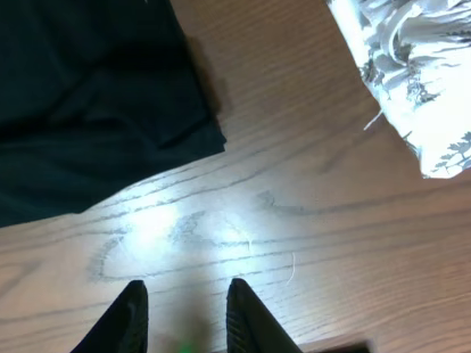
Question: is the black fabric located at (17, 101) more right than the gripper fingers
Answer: Nope.

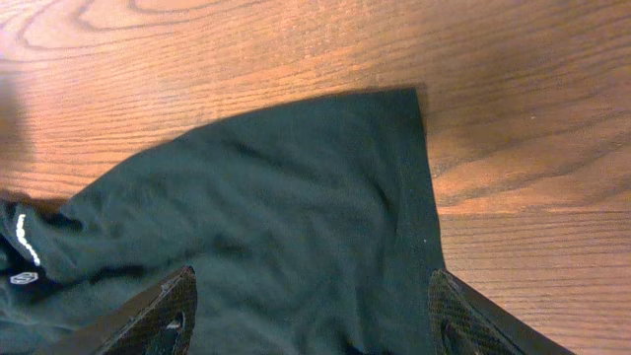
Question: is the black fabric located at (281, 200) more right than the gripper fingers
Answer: Nope.

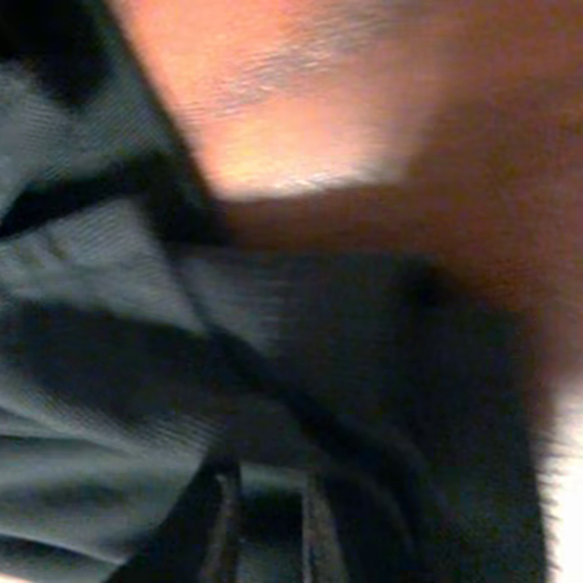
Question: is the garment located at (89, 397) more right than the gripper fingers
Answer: Nope.

